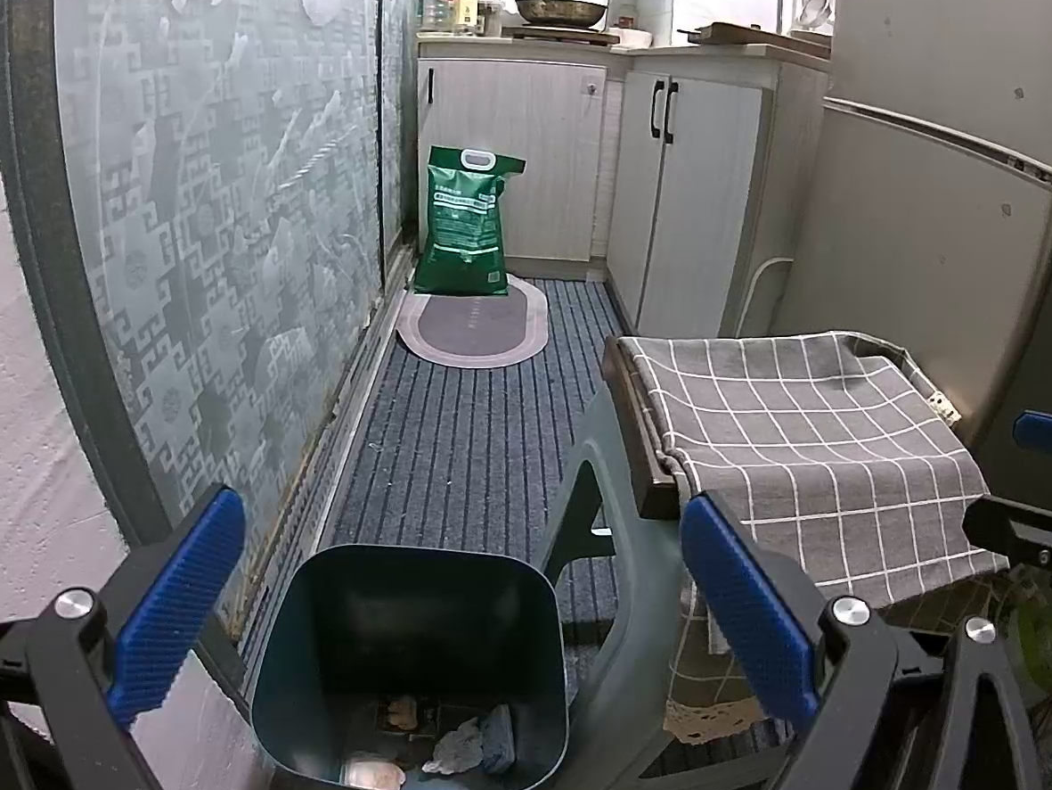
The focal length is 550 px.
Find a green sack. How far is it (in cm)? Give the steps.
Pixel: (465, 178)
Edges: (460, 294), (478, 150)
Size in pixels = √((478 − 460)² + (294 − 150)²) = 145 px
Real size ≈ 42.3 cm
Depth = focal length × real size / size in pixels = 550 × 42.3 / 145 = 160.4 cm
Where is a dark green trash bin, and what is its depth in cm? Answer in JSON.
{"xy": [460, 633], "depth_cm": 48.5}
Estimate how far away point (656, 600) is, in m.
0.278
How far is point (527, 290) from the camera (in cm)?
163.1
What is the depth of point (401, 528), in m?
0.824
